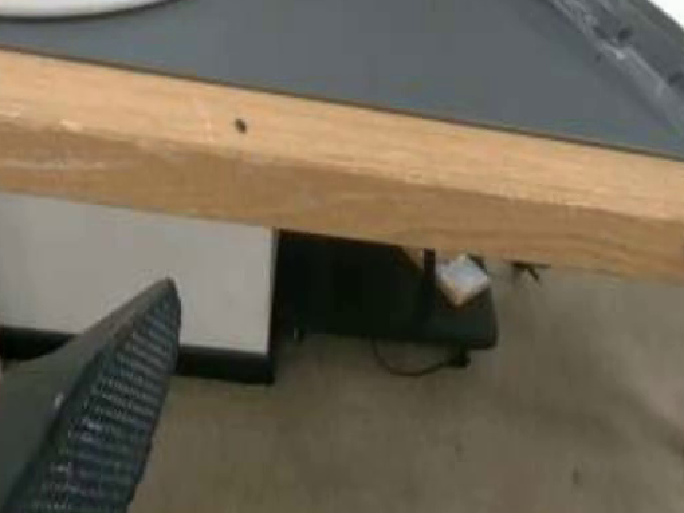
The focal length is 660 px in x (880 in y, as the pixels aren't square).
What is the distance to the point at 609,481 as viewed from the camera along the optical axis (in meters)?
1.134

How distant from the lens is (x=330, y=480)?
1.076 metres

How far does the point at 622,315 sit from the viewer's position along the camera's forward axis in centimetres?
143.4

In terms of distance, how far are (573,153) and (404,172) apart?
7.2 centimetres

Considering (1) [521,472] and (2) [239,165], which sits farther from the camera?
(1) [521,472]

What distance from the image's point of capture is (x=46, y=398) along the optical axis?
0.093m

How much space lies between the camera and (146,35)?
0.847 ft

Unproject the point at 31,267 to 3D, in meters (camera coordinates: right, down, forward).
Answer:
(-0.506, 0.012, 1.104)

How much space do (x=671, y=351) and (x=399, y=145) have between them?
1.353 meters

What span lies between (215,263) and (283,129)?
884mm

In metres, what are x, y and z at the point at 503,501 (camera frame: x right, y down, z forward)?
(0.270, 0.306, 1.085)

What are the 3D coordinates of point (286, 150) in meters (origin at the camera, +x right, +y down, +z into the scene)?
(-0.018, -0.027, 0.221)

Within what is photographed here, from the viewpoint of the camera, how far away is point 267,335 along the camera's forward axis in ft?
3.803

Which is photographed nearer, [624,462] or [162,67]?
[162,67]

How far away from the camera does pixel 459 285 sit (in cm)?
128.0

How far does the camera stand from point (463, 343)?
1.249m

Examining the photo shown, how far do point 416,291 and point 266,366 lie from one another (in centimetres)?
32.0

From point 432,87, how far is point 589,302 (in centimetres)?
130.2

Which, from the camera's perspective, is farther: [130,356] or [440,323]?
[440,323]

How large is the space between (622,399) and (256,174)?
1.219 m

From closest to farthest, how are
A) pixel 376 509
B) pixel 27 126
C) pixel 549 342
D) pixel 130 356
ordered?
pixel 130 356, pixel 27 126, pixel 376 509, pixel 549 342

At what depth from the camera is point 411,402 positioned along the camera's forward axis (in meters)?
1.198

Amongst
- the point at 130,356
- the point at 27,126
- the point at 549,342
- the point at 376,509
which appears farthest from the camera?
the point at 549,342
